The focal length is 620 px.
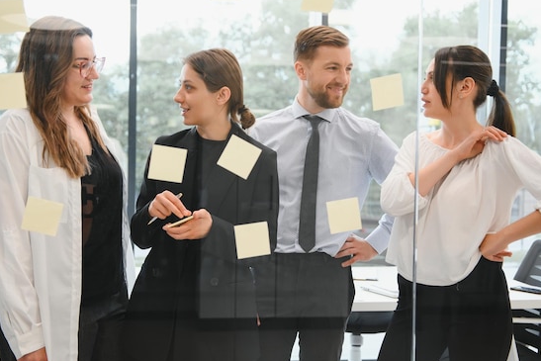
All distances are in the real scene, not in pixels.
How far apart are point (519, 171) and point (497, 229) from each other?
8.6 inches

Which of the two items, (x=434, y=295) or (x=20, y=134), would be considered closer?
(x=20, y=134)

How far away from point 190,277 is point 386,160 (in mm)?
810

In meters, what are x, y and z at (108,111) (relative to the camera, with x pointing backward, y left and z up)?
(-2.10, 0.55, 0.24)

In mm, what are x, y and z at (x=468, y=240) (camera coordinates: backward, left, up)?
(-2194, -702, -214)

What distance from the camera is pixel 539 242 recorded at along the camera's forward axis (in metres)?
2.35

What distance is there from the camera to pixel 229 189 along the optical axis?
2082mm

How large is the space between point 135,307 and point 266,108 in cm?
81

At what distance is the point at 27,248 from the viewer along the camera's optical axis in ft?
6.16

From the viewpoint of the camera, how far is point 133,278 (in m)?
2.03

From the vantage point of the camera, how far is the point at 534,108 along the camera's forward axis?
2.42 meters

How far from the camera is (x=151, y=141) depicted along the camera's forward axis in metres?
2.11

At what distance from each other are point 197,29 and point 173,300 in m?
0.94

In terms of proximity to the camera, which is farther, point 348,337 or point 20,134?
point 348,337

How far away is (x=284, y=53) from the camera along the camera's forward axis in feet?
7.18

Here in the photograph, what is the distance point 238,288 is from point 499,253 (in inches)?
36.7

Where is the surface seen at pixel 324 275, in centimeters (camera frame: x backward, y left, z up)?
(-220, -19, -34)

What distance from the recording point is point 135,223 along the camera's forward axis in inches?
79.8

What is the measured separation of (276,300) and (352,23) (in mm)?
1025

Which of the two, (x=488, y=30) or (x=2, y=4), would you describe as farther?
(x=488, y=30)

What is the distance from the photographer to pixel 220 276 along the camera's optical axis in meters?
2.11
